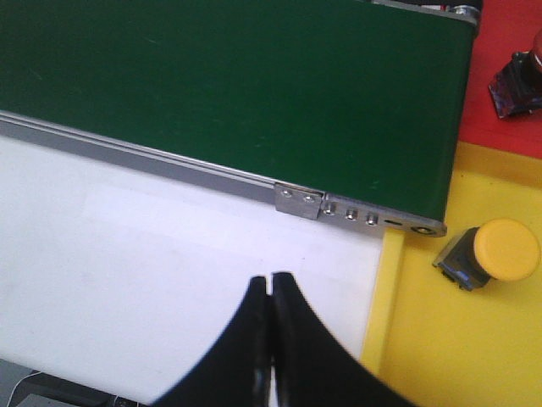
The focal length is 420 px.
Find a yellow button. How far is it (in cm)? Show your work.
Position in the image: (506, 248)
Endpoints: (507, 219), (507, 280)
Size in pixels = 280 - 219 = 61 px
Actual size ~ 3.7 cm
Depth = focal length * actual size / size in pixels = 420 * 3.7 / 61 = 25.5 cm
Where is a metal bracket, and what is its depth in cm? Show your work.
Position in the image: (298, 201)
Endpoints: (275, 195), (319, 206)
Size in pixels = sqrt((319 - 275)**2 + (206 - 195)**2) = 45 px
Actual size ~ 3.2 cm
Depth = focal length * actual size / size in pixels = 420 * 3.2 / 45 = 29.9 cm
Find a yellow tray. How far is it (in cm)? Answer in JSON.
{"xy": [446, 345], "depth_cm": 30.6}
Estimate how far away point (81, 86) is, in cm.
30.1
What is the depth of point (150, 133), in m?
0.290
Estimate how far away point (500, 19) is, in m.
0.386
